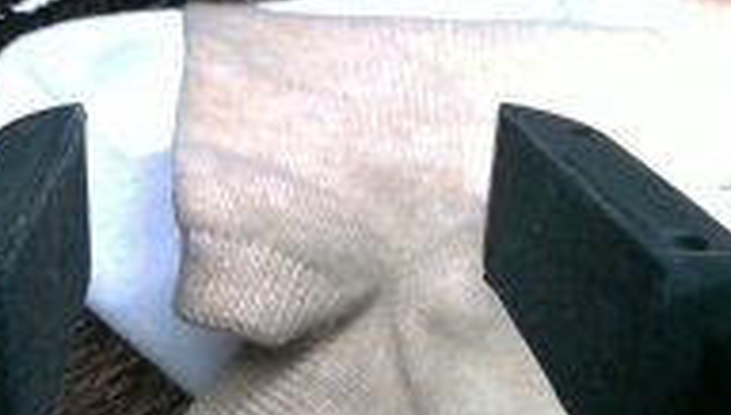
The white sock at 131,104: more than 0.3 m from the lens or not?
no

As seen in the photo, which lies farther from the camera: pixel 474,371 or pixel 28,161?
pixel 474,371

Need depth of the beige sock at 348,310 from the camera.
about 0.118 m

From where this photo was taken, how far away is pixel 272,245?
about 0.109 m

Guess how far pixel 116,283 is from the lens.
about 0.141 m

